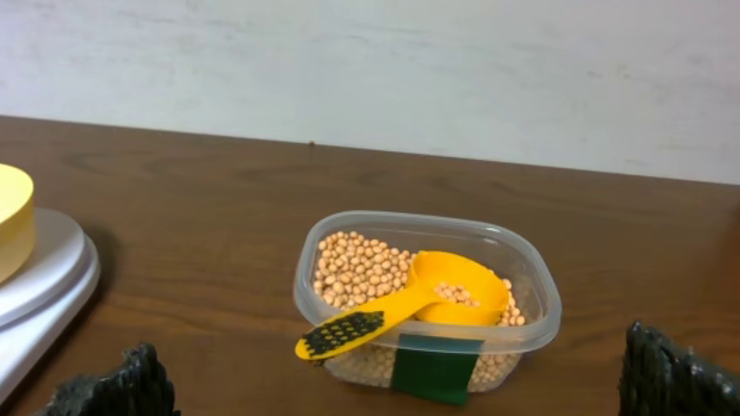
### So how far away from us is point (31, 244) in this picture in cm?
around 30.1 cm

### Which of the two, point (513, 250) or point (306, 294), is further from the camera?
point (513, 250)

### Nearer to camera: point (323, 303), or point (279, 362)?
point (323, 303)

